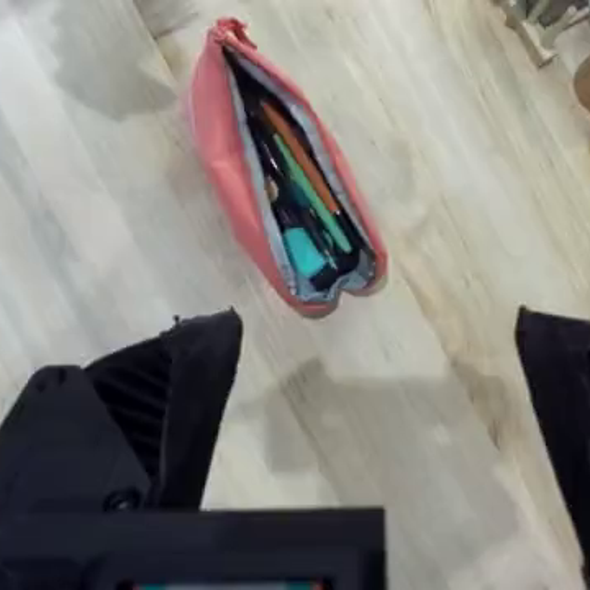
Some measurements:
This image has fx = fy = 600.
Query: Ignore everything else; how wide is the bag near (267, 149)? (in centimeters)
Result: 9.2 cm
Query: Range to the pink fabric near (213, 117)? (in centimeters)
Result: It's roughly 43.1 cm from the lens.
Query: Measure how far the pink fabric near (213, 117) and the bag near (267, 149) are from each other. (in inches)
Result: About 2.0 in, straight-line.
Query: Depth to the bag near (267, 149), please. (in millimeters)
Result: 469 mm, roughly.
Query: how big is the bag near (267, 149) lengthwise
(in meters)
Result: Roughly 0.212 m at its longest.
